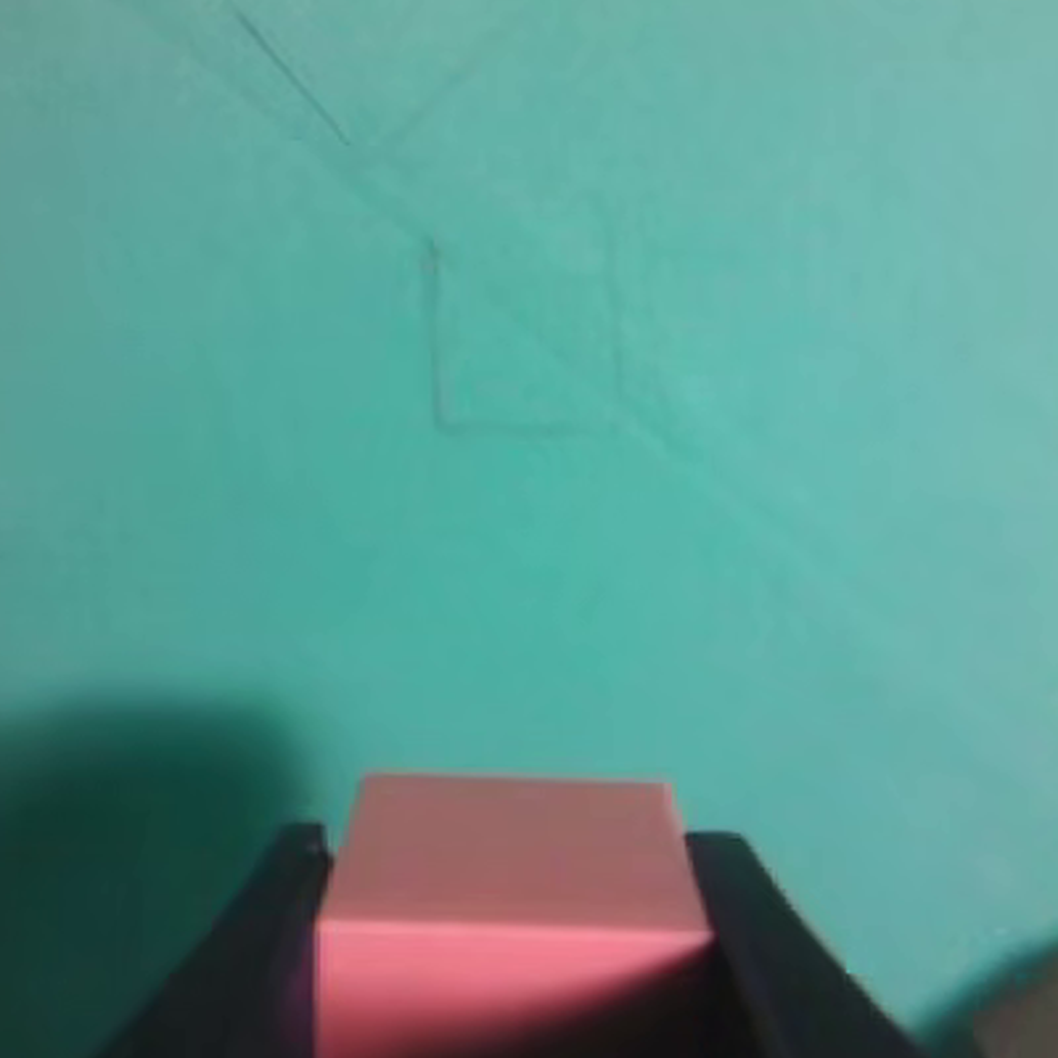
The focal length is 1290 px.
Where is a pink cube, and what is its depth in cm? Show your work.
Location: (511, 964)
Endpoints: (316, 1001), (702, 1001)
Span in the image = 702 - 316 = 386 px
Physical span ≈ 2.9 cm
Distance from the camera = focal length · physical span / span in the image = 1290 · 2.9 / 386 = 9.7 cm
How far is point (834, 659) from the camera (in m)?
0.211
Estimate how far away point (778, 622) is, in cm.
21.1
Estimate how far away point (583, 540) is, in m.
0.214
